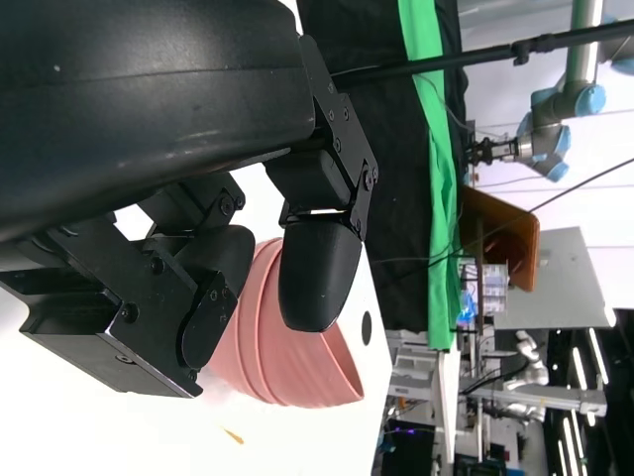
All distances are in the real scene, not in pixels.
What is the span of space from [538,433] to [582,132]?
4.186 metres

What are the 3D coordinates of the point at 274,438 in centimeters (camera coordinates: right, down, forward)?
(-4.6, 19.4, 37.8)

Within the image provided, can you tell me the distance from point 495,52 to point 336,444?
691mm

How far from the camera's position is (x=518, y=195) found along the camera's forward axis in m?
2.017

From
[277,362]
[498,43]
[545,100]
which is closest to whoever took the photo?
[277,362]

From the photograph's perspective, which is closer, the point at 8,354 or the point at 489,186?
the point at 8,354

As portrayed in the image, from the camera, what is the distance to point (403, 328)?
1124 millimetres

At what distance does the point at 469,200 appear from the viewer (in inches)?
47.30

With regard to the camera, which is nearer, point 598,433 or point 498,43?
point 498,43

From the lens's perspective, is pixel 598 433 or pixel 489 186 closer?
pixel 489 186

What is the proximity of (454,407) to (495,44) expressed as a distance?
1.539 m

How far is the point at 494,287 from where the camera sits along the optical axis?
3.374ft

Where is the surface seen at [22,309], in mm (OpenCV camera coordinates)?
(-134, 32, 173)

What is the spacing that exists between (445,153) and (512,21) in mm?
1096

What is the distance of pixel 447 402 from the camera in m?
1.336

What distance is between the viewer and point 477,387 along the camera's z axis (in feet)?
9.059

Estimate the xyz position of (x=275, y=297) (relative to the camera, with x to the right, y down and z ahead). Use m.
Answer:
(-0.027, 0.034, 0.227)

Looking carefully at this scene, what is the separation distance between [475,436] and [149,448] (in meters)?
4.123

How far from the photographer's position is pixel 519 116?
188.0 centimetres

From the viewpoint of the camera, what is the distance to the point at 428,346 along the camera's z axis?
1.117 metres

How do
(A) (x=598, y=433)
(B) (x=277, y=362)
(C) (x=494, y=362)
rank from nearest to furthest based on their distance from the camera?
1. (B) (x=277, y=362)
2. (C) (x=494, y=362)
3. (A) (x=598, y=433)

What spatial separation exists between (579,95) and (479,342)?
2.741 meters

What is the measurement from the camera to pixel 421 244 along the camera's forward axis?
0.951 m
